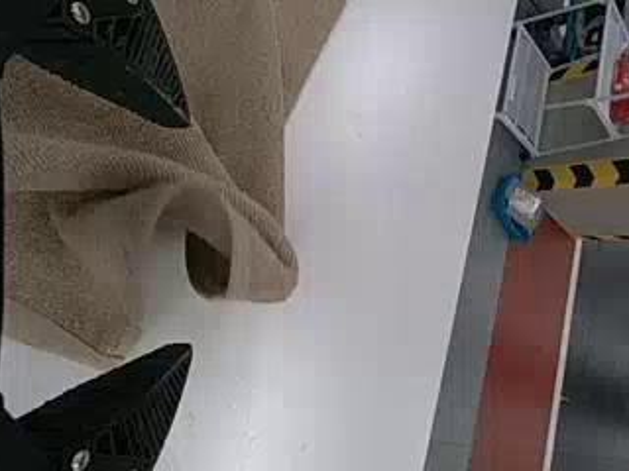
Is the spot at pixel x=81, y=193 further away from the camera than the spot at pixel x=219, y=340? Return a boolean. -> False
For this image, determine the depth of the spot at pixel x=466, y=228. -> Approximately 460 millimetres
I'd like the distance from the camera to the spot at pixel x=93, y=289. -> Approximately 236 millimetres
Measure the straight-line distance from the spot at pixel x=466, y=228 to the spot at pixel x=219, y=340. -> Approximately 298 millimetres
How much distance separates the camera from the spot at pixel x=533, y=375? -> Approximately 2237 millimetres
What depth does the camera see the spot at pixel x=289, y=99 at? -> Approximately 315 millimetres
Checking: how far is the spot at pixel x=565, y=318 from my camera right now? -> Approximately 2510 millimetres
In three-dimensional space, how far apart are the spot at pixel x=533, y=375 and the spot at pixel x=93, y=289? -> Approximately 2516 millimetres
